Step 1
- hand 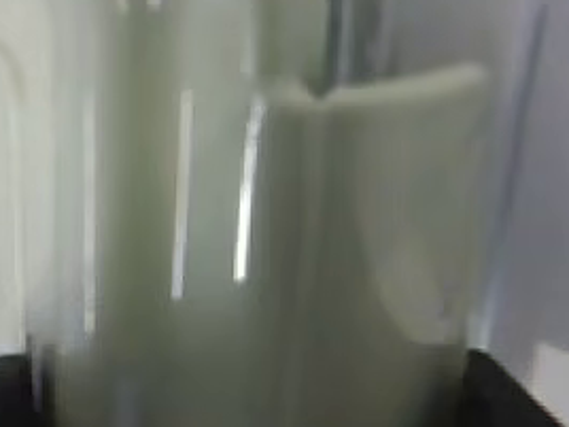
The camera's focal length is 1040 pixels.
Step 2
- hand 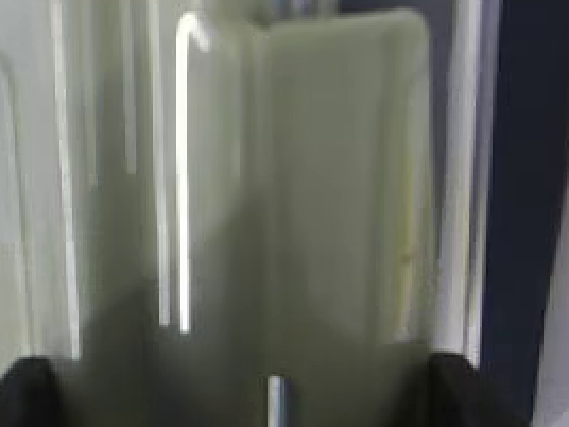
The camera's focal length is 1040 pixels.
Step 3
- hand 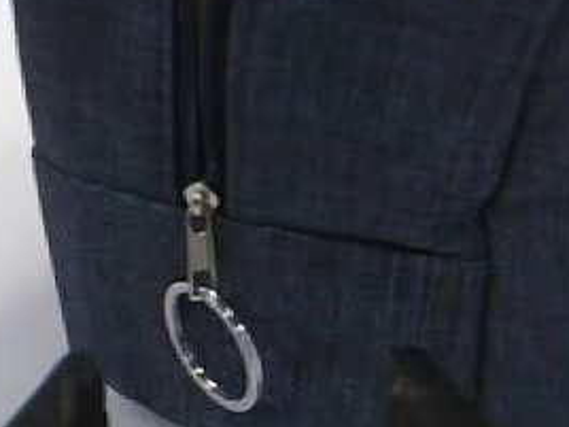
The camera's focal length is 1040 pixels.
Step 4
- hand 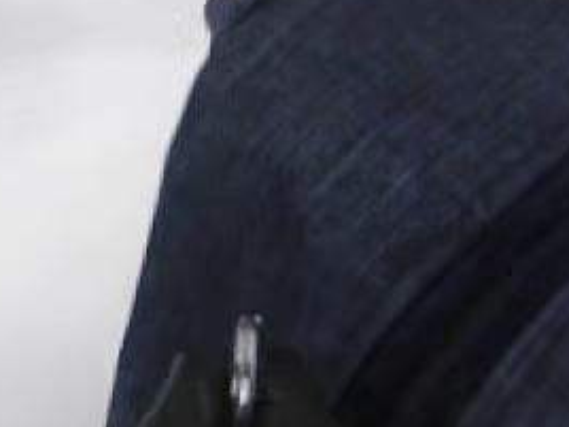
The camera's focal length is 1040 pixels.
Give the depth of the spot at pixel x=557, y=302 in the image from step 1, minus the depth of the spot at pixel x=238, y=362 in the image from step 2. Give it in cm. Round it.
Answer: 4
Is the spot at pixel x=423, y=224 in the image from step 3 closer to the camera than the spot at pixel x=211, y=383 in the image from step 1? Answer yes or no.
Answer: no
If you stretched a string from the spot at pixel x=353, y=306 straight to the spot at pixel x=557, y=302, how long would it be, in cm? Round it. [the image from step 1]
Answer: 4
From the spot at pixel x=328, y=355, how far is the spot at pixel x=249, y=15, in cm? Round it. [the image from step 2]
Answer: 3
